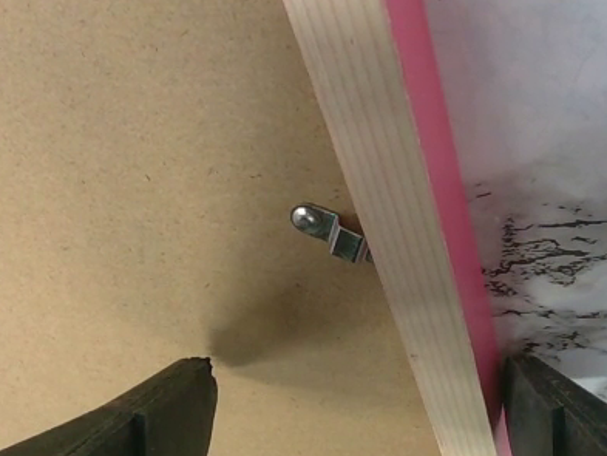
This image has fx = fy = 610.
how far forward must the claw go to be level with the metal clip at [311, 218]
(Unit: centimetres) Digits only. 1.0
